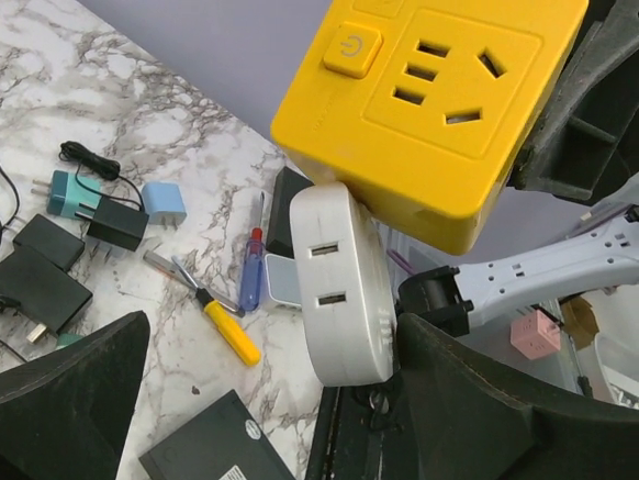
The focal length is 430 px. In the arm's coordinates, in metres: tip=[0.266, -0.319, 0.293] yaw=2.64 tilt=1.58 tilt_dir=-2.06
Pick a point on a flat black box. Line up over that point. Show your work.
Flat black box: at (227, 473)
Where the gripper would land: (271, 323)
Offset right in the image ≈ 0.098 m (measured in the arm's xy plane; from this camera angle, the point appears left of the landing spot)
Offset up in the image ≈ 0.024 m (measured in the arm's xy plane; from this camera angle, the point appears below the landing spot)
Image right, in the arm's axes = (cos(yaw), sin(yaw)) = (cos(2.64), sin(2.64)) = (-0.877, 0.481)
Image up, in the arm's axes = (-sin(yaw), cos(yaw)) = (-0.481, -0.877)
Move = offset right · image right + offset up · image up = 0.098 · (-0.877, 0.481) + 0.024 · (-0.481, -0.877) = (-0.097, 0.026) m
Goal = tip + move = (0.266, -0.319) + (-0.097, 0.026) = (0.169, -0.293) m
Distance to move = √((-0.097)² + 0.026²) = 0.100 m
Lined up before moving (within 0.02 m)? 0.100 ≥ 0.02, so no
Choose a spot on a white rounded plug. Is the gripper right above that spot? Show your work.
White rounded plug: at (348, 286)
Where the gripper would land: (271, 323)
Offset right in the image ≈ -0.003 m
Offset up in the image ≈ -0.014 m (measured in the arm's xy plane; from this camera angle, the point appears above the landing spot)
Image right, in the arm's axes = (cos(yaw), sin(yaw)) = (cos(2.64), sin(2.64)) = (-0.877, 0.481)
Image up, in the arm's axes = (-sin(yaw), cos(yaw)) = (-0.481, -0.877)
Move = offset right · image right + offset up · image up = -0.003 · (-0.877, 0.481) + (-0.014) · (-0.481, -0.877) = (0.009, 0.011) m
Goal = tip + move = (0.266, -0.319) + (0.009, 0.011) = (0.275, -0.308) m
Distance to move = √(0.009² + 0.011²) = 0.014 m
Lined up (within 0.02 m)? 0.014 < 0.02, so yes
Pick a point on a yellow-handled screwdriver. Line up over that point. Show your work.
Yellow-handled screwdriver: at (227, 331)
Where the gripper would land: (271, 323)
Offset right in the image ≈ 0.086 m (measured in the arm's xy plane; from this camera angle, the point appears left of the landing spot)
Offset up in the image ≈ 0.168 m
Image right, in the arm's axes = (cos(yaw), sin(yaw)) = (cos(2.64), sin(2.64)) = (-0.877, 0.481)
Image up, in the arm's axes = (-sin(yaw), cos(yaw)) = (-0.481, -0.877)
Move = offset right · image right + offset up · image up = 0.086 · (-0.877, 0.481) + 0.168 · (-0.481, -0.877) = (-0.156, -0.106) m
Goal = tip + move = (0.266, -0.319) + (-0.156, -0.106) = (0.110, -0.425) m
Distance to move = √((-0.156)² + (-0.106)²) = 0.189 m
Lined up before moving (within 0.02 m)? 0.189 ≥ 0.02, so no
